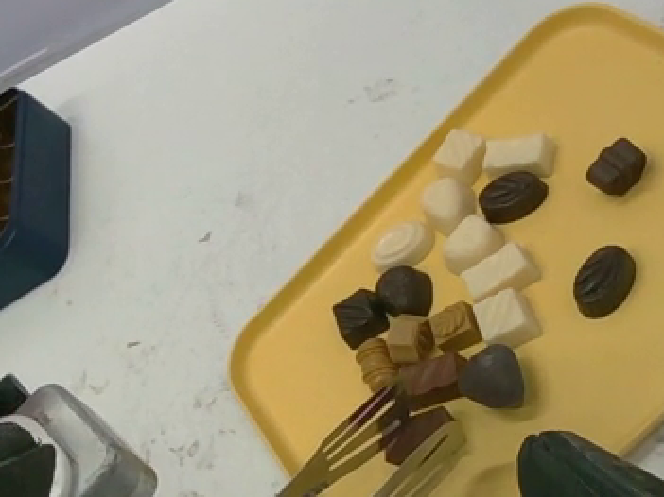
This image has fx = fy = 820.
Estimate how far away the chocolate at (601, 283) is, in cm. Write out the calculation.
Actual size ≈ 3.3 cm
Opposite edges: (578, 307), (629, 256)
Size in pixels = sqrt((629 - 578)^2 + (307 - 256)^2) = 72 px
Depth = focal length * actual size / size in pixels = 820 * 3.3 / 72 = 37.6 cm
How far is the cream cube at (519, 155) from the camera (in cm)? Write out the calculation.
Actual size ≈ 3.7 cm
Opposite edges: (485, 155), (555, 155)
Size in pixels = 555 - 485 = 70 px
Depth = focal length * actual size / size in pixels = 820 * 3.7 / 70 = 43.3 cm
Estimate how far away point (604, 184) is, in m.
0.403
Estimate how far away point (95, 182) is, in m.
0.706
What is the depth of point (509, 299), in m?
0.409
